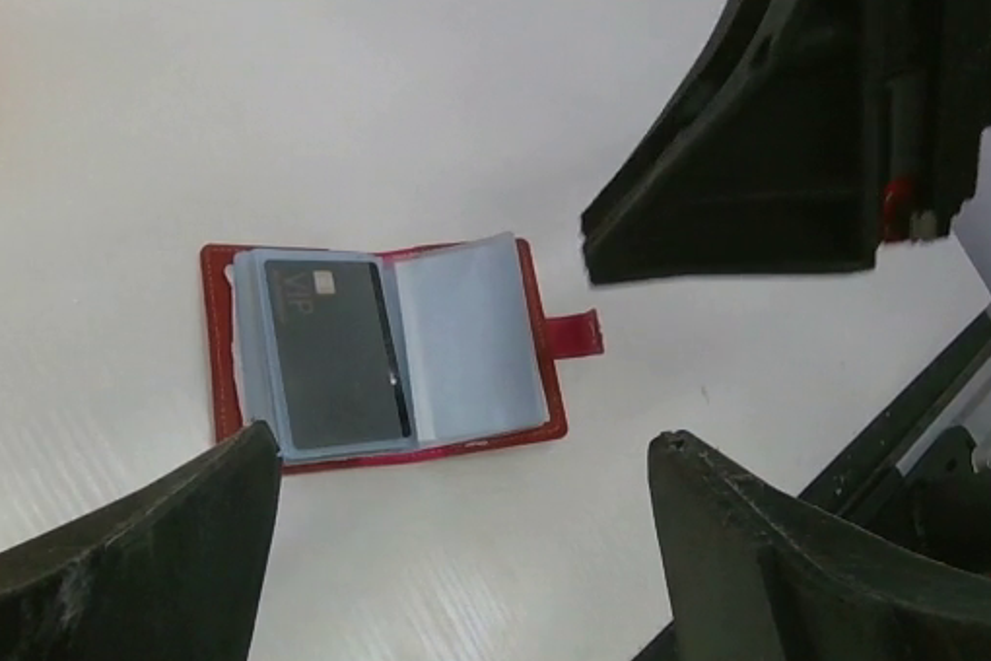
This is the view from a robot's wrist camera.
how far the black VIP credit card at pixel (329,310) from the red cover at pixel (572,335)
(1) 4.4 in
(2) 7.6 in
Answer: 1
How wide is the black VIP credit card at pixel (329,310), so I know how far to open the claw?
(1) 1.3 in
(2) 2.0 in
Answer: 2
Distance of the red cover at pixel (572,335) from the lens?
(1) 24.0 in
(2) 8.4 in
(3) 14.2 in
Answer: 3
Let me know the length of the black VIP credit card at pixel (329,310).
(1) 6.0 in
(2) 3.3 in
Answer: 2
